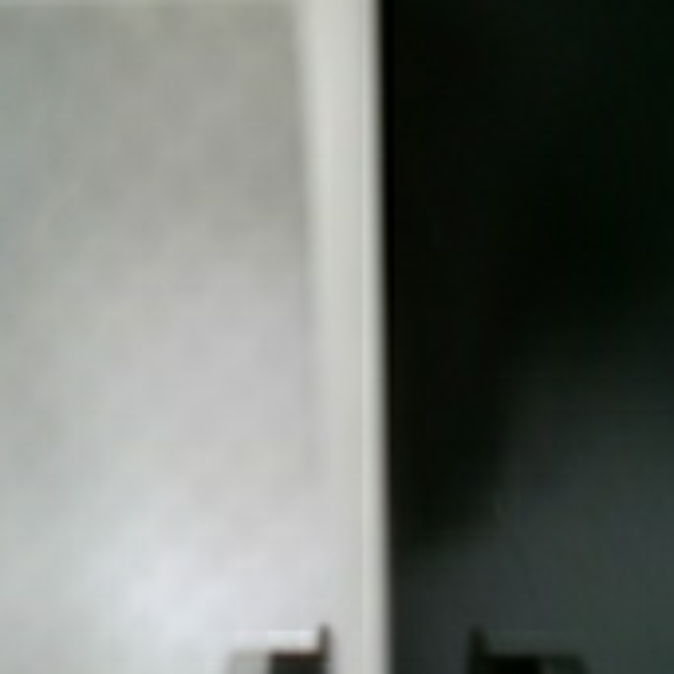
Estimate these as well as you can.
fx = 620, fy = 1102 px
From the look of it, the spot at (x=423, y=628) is 97 mm from the camera.
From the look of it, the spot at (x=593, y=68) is 84 mm from the camera.
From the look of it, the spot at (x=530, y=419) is 94 mm from the camera.
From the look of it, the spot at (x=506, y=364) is 93 mm from the camera.
